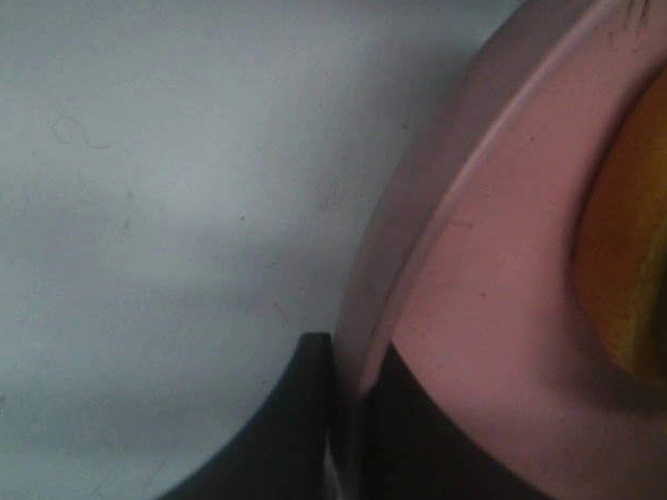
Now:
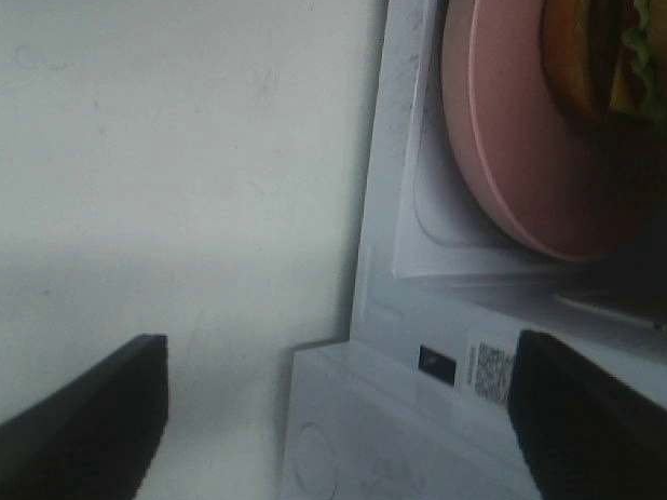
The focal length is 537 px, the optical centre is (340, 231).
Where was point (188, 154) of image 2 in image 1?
[218, 262]
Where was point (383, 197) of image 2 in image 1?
hidden
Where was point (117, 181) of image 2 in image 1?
[128, 280]
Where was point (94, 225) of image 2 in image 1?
[87, 324]
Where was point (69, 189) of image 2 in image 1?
[70, 281]
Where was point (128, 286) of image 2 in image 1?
[106, 397]
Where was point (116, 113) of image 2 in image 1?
[149, 206]
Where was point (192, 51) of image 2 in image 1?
[257, 152]
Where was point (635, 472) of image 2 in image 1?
on the gripper
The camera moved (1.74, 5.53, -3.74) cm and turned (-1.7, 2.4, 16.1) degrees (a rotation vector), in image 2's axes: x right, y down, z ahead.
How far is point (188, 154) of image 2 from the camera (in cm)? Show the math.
Same point in image 1: (218, 262)
Lens distortion: small
Corrected for the turn = (218, 262) rotated by (1.7, -2.4, -16.1) degrees = (206, 282)
Parallax in y = 282 - 154 = 128 px
Pixels from centre = 282 - 231 = 51 px
Depth = (focal length * move down - pixels from centre * move ahead) / parallax = (537 * 5.53 - 51 * (-3.74)) / 128 = (2969.61 - (-190.74)) / 128 = 3160.35 / 128 = 24.7 cm
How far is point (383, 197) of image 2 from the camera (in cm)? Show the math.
Same point in image 1: hidden, so can't triangulate
Estimated depth ~ 26.9 cm
